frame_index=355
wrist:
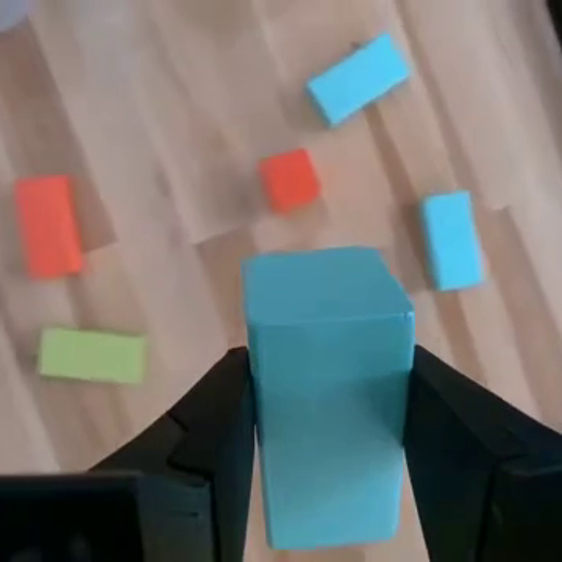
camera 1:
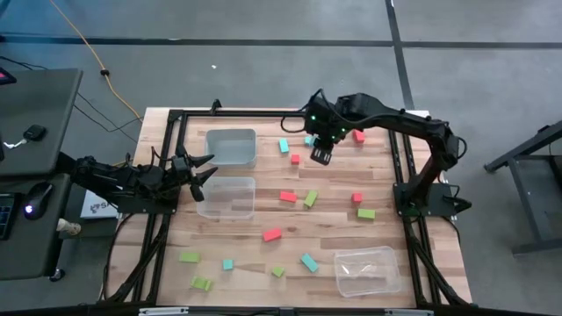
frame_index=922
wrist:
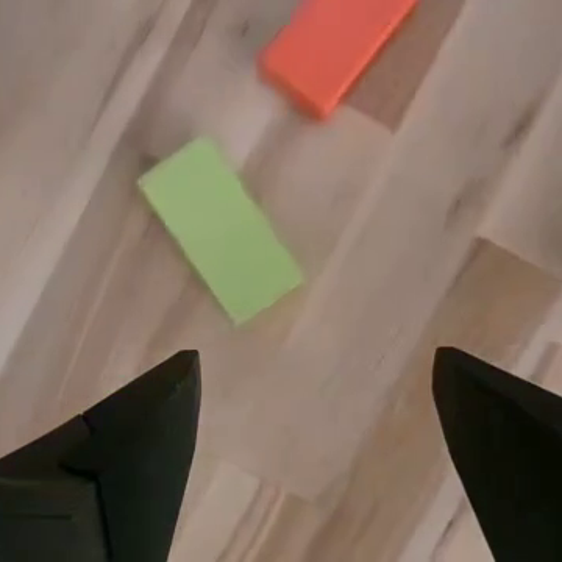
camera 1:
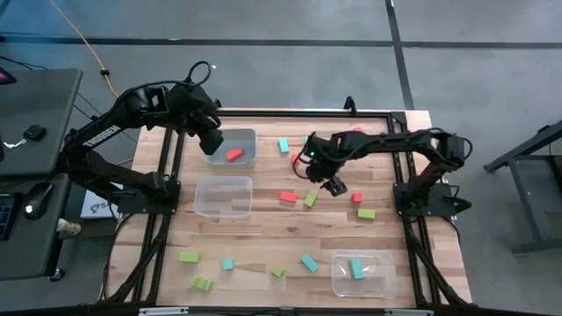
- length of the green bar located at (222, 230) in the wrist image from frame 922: 6 cm
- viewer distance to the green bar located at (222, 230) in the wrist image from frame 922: 17 cm
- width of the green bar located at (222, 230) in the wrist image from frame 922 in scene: 3 cm
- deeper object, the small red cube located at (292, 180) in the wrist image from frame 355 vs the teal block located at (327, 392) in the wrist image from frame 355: The small red cube
